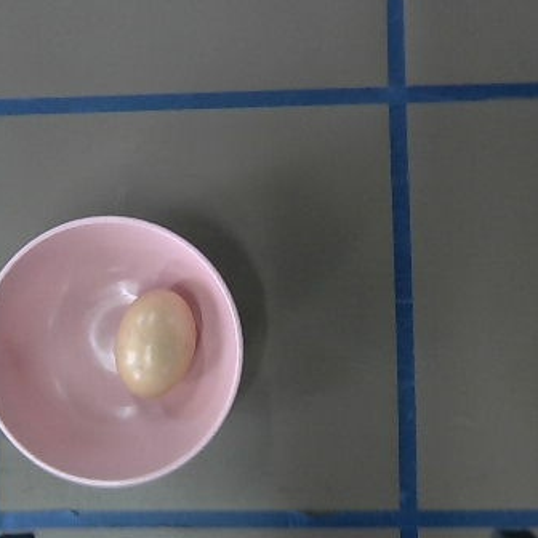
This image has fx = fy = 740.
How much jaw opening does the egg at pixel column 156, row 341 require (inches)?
Just about 1.7 inches.
